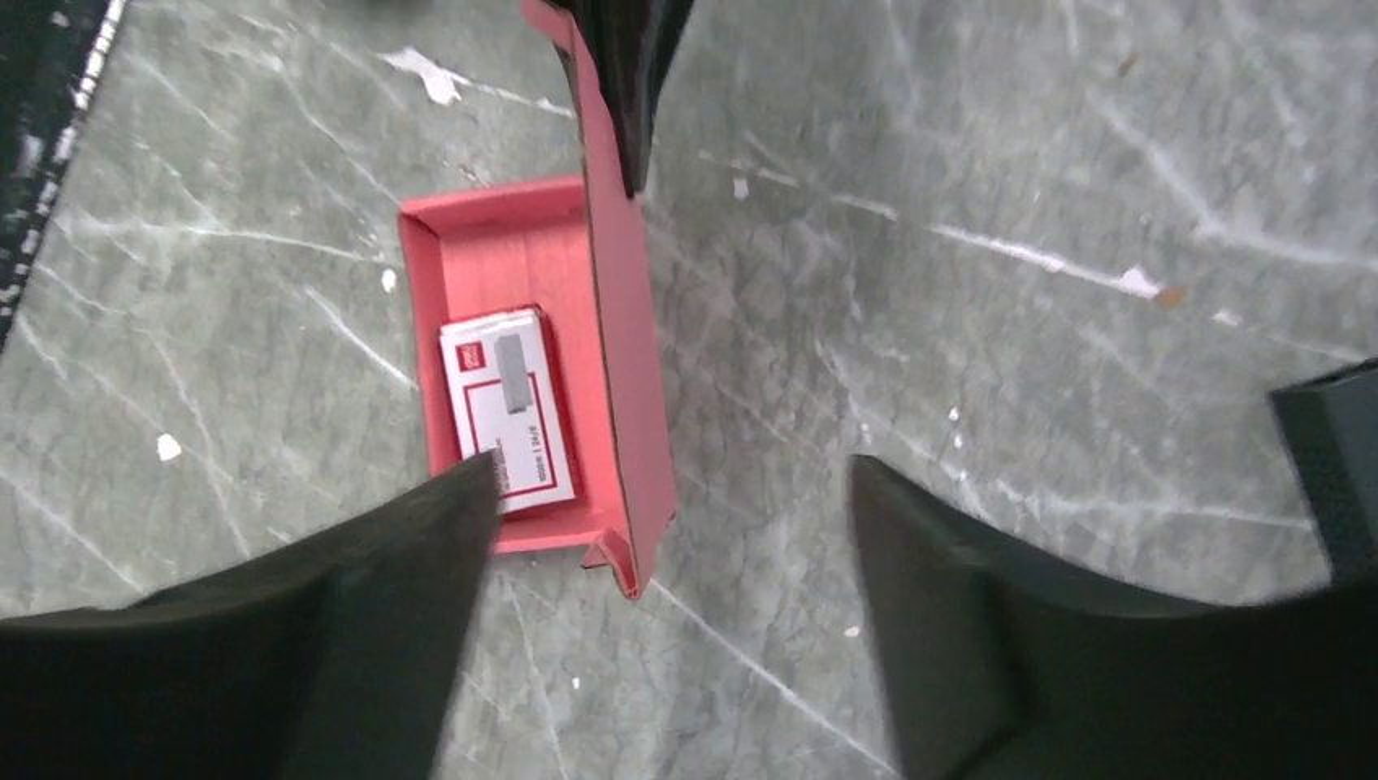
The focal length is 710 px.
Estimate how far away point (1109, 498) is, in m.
0.28
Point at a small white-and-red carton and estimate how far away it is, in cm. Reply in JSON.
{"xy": [499, 374], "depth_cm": 25.6}
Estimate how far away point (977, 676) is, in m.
0.09
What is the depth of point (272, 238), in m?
0.28
